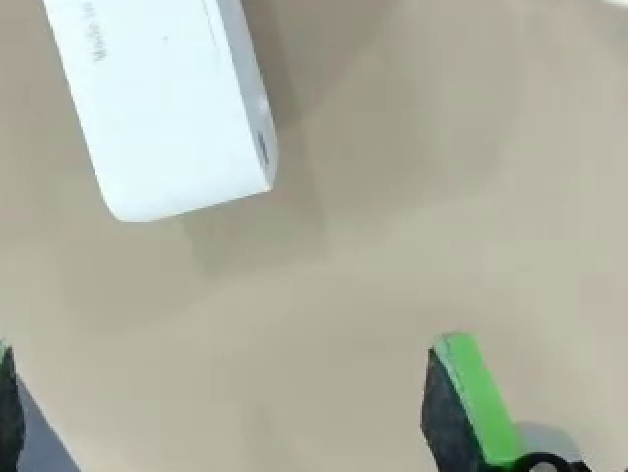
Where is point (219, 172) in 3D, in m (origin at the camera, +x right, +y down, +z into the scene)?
(-0.026, -0.017, 0.199)

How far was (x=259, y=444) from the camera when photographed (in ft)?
1.036

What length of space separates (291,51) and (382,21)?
0.034m

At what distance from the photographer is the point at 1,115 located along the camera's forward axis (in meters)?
0.265

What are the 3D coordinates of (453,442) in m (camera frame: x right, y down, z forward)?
(0.025, 0.036, 0.125)

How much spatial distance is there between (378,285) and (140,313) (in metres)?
0.097

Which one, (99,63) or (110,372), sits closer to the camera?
(99,63)

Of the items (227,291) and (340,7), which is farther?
(227,291)

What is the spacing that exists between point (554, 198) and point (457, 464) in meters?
0.175

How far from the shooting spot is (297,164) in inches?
10.67

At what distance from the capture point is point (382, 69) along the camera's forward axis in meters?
0.258

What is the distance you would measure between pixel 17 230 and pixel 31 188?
0.020m

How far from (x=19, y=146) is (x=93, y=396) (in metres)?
0.116

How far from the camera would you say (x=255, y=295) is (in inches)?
11.42

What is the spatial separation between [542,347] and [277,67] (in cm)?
15.9

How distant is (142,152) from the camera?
19.6cm

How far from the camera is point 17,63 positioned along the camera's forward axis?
0.257 metres

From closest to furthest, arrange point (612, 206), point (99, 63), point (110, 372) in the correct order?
point (99, 63), point (612, 206), point (110, 372)

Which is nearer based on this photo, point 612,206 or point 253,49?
point 253,49

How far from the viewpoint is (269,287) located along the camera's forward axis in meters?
0.289

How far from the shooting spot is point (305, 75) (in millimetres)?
259

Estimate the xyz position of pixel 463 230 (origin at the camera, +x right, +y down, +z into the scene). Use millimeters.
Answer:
(58, -1, 280)

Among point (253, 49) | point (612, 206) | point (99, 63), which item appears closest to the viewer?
point (99, 63)
